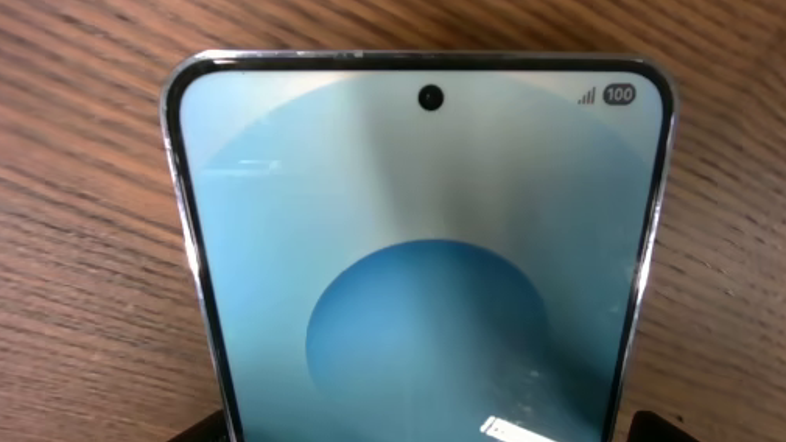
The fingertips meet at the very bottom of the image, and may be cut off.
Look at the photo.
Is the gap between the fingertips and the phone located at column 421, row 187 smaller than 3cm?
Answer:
no
